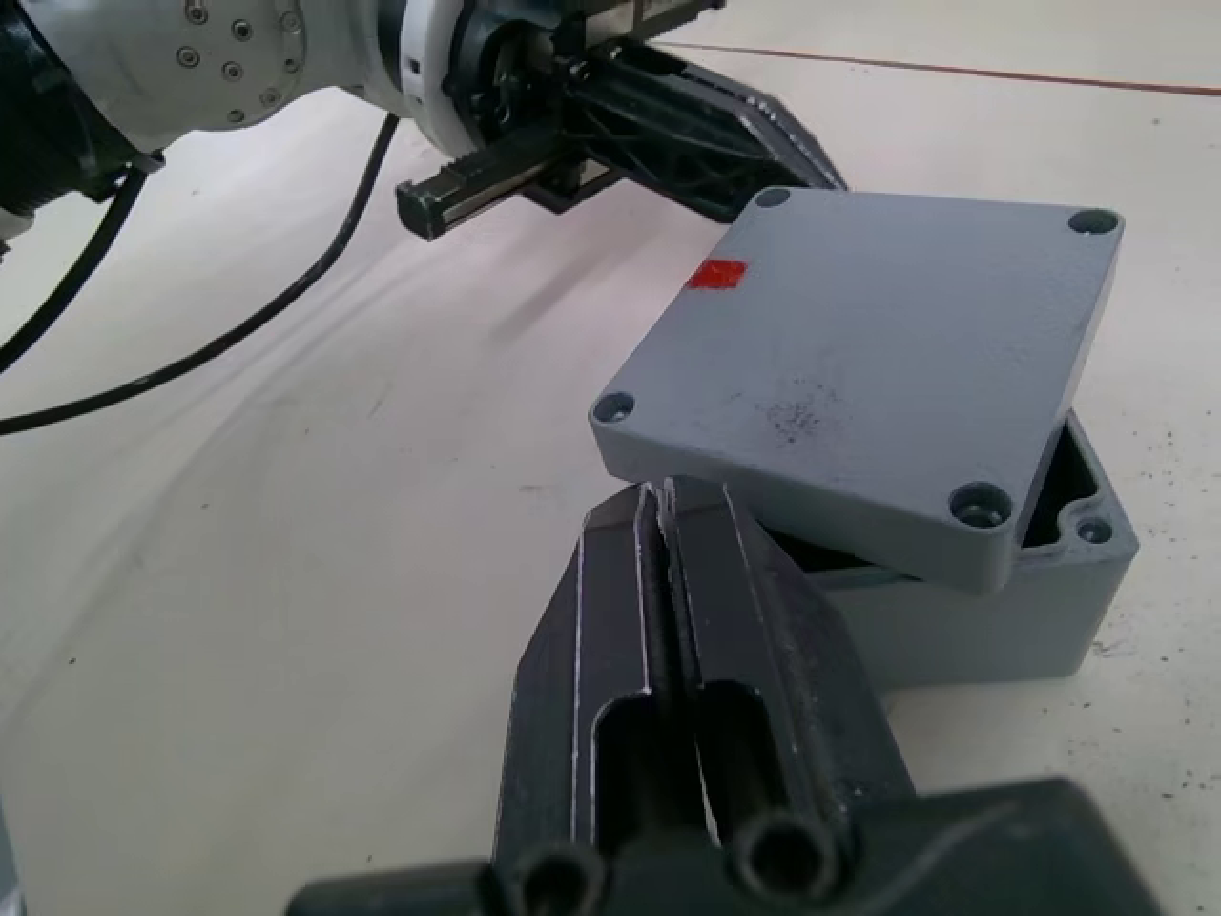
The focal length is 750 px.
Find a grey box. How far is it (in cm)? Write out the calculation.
Position in the image: (870, 373)
Endpoints: (692, 287), (1064, 412)
Apparent size = √((1064 - 692)² + (412 - 287)²) = 392 px
Physical size ≈ 6.2 cm
Depth = focal length · physical size / apparent size = 750 · 6.2 / 392 = 11.9 cm
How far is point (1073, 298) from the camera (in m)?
0.113
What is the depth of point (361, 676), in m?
0.164
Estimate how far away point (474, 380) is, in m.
0.223
